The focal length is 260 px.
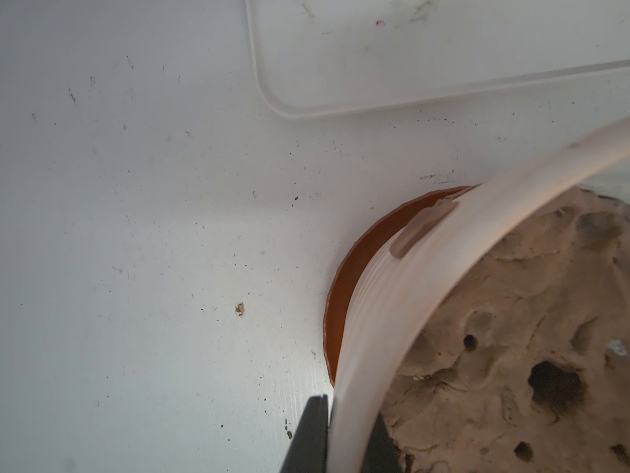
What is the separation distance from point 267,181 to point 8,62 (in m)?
0.24

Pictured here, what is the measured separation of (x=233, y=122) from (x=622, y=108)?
27.1 centimetres

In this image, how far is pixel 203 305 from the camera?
0.21m

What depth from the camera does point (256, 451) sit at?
0.684ft

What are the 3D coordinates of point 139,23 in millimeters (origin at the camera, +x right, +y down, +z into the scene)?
(-137, -155, 213)

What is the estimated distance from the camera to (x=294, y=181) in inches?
7.92

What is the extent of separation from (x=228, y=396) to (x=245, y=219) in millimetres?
133

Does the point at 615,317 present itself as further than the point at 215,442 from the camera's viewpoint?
No

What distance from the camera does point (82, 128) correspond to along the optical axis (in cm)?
21.8

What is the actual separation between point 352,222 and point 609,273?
0.429 feet

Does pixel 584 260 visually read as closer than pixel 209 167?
Yes

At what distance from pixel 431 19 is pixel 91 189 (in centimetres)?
28.6

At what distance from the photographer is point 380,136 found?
195 mm

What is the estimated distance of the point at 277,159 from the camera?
20.2 cm

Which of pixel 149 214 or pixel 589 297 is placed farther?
pixel 149 214

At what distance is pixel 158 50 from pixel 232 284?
180 millimetres

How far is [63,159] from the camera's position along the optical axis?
219 millimetres

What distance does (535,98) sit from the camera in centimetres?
18.4

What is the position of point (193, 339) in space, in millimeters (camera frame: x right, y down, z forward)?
(-97, 78, 210)

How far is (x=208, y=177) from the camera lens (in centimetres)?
20.7

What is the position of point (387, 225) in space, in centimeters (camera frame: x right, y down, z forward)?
(5.0, -0.7, 18.4)
